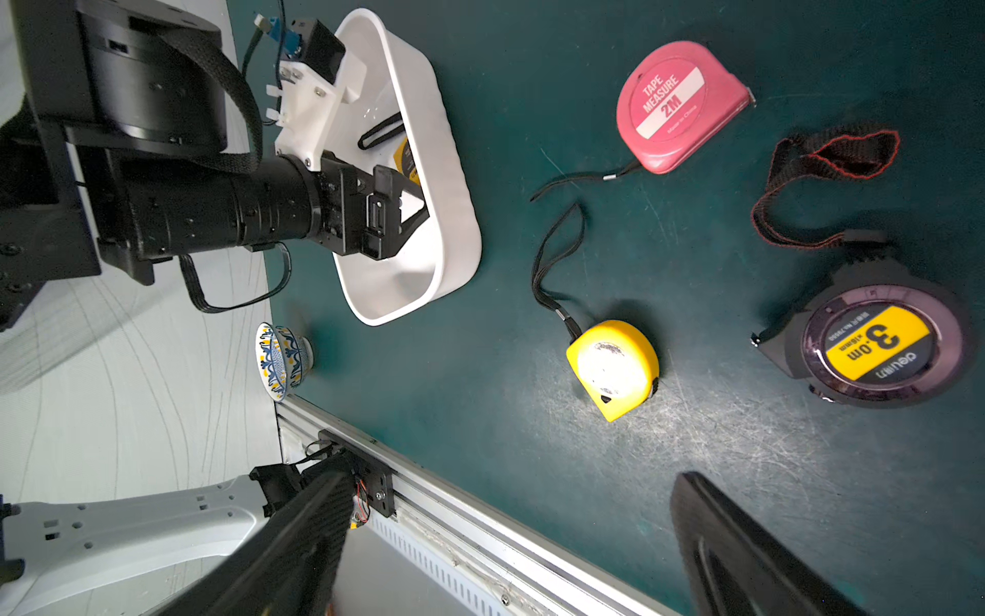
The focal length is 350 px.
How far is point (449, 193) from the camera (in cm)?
29.9
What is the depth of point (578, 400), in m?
0.286
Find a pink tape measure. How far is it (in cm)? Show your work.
Location: (682, 97)
Opposite edges: (641, 62), (706, 140)
Size in pixels = √((706 − 641)² + (140 − 62)²) = 102 px
True size ≈ 6.0 cm
Distance from the camera = focal length × true size ÷ size in pixels = 350 × 6.0 ÷ 102 = 20.6 cm
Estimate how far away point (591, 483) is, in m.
0.288
